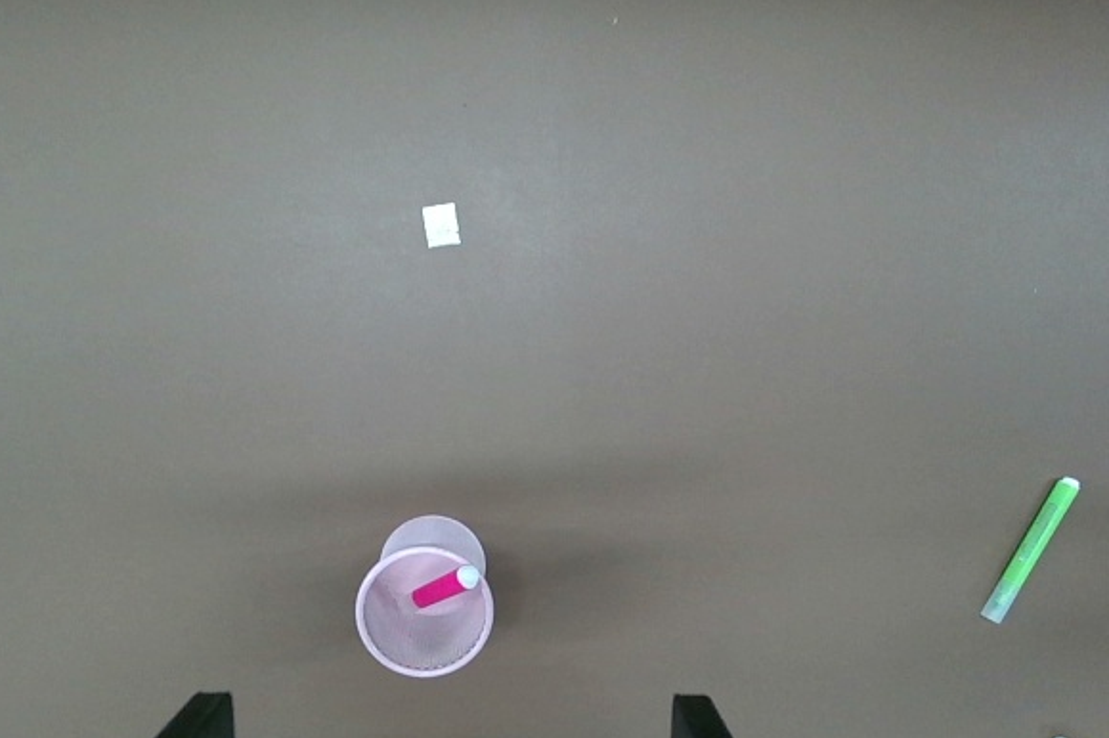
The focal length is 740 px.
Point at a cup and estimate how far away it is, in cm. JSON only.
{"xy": [400, 631], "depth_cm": 52.8}
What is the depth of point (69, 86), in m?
0.518
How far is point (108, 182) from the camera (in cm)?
52.8
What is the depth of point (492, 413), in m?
0.565
